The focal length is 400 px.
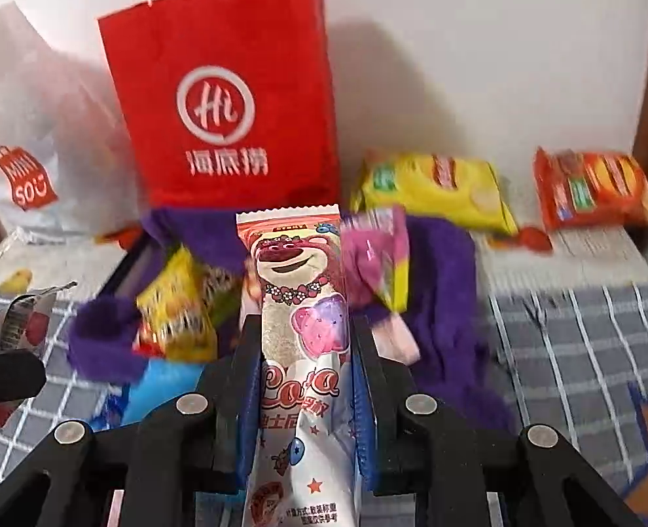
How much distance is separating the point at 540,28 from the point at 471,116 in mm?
156

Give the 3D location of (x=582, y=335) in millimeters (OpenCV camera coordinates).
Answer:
(235, 71, 310)

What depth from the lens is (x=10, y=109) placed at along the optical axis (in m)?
0.321

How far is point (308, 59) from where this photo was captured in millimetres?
326

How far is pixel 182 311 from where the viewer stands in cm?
28.8

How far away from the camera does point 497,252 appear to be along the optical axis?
411mm

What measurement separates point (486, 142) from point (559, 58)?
0.532 ft

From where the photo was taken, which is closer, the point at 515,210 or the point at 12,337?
the point at 12,337

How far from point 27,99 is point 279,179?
30.4 cm

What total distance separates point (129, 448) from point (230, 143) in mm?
371

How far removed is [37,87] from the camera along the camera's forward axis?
12.93 inches

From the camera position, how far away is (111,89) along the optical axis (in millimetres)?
475

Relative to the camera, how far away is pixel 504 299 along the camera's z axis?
0.348 m

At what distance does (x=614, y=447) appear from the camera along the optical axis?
0.227 meters

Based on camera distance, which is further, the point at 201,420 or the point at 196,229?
the point at 196,229

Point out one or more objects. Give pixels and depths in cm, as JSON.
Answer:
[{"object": "yellow bag", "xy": [436, 189], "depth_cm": 43.4}, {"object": "orange bag", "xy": [597, 189], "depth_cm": 41.6}, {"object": "red paper bag", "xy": [227, 94], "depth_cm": 36.1}]

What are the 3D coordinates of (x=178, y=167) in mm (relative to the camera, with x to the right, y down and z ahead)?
(-165, -107, 427)

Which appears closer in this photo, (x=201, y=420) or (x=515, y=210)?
(x=201, y=420)
